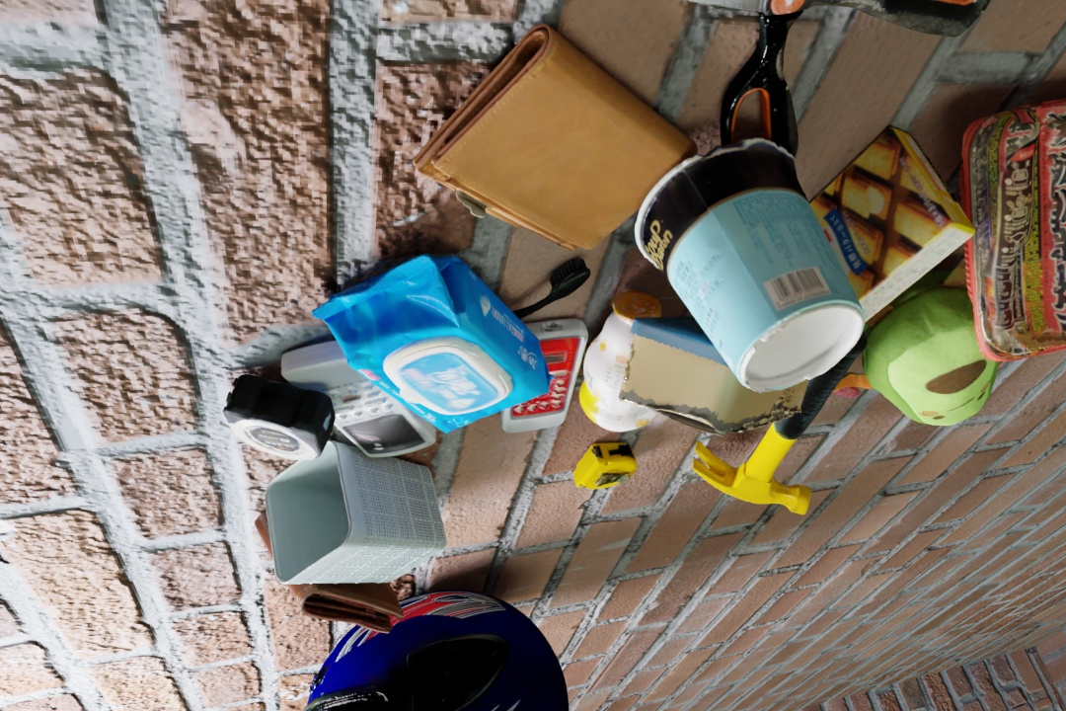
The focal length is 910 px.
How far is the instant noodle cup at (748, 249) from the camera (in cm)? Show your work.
Edges: (695, 156), (798, 384)
Real size ≈ 14.8 cm
Apparent size = √((798 − 695)² + (384 − 156)²) = 250 px
Depth = focal length × real size / apparent size = 910 × 14.8 / 250 = 53.9 cm
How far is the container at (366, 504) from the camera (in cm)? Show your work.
Edges: (265, 512), (440, 512)
Real size ≈ 14.2 cm
Apparent size = 440 − 265 = 175 px
Depth = focal length × real size / apparent size = 910 × 14.2 / 175 = 73.8 cm
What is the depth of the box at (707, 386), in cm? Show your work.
Edges: (631, 343), (799, 410)
Real size ≈ 12.8 cm
Apparent size = √((799 − 631)² + (410 − 343)²) = 181 px
Depth = focal length × real size / apparent size = 910 × 12.8 / 181 = 64.4 cm
